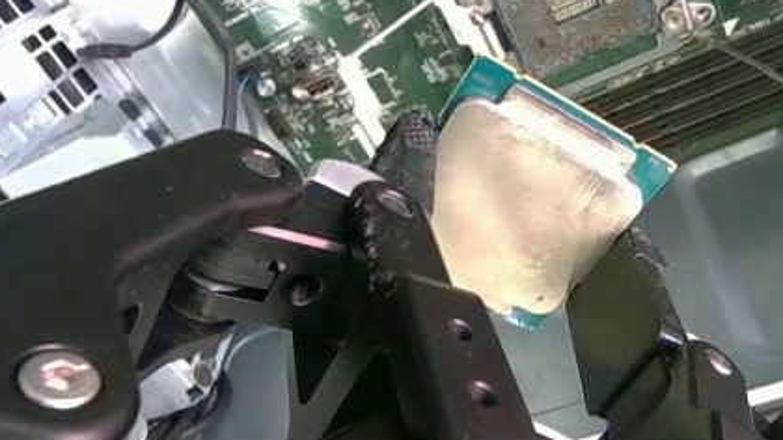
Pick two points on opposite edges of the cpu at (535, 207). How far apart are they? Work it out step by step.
True size ≈ 3.9 cm
Edge pixels: (435, 146), (605, 250)
Size in pixels = √((605 - 435)² + (250 - 146)²) = 199 px
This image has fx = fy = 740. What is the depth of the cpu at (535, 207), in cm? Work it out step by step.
Distance from the camera = focal length × true size / size in pixels = 740 × 3.9 / 199 = 14.5 cm
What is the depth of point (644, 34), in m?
0.303
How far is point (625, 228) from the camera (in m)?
0.147
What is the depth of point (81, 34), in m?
0.321
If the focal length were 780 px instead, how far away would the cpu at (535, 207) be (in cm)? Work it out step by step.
Distance from the camera = focal length × true size / size in pixels = 780 × 3.9 / 199 = 15.3 cm
